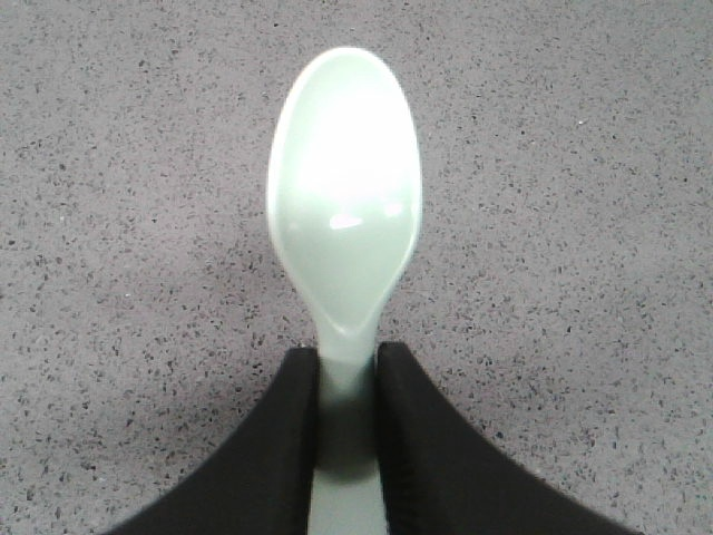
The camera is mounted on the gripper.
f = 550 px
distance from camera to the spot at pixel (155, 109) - 32 cm
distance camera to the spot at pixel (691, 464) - 27 cm
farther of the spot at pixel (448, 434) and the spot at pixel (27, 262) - The spot at pixel (27, 262)
